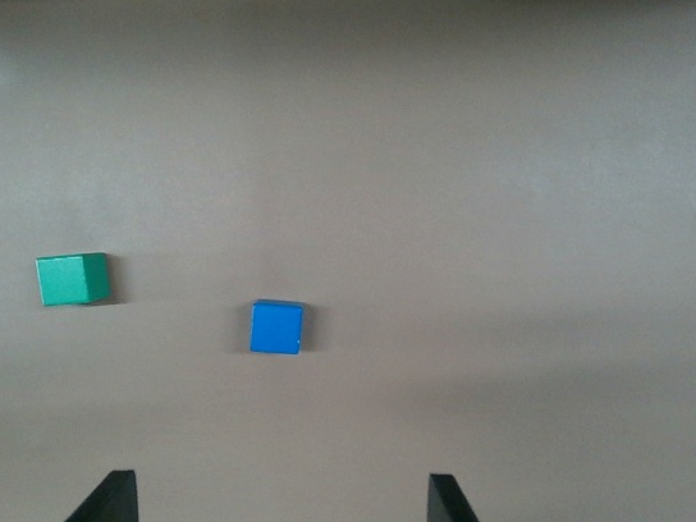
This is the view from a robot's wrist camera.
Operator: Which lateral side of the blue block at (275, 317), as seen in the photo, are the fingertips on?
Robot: right
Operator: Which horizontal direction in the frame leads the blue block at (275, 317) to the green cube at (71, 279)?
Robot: left
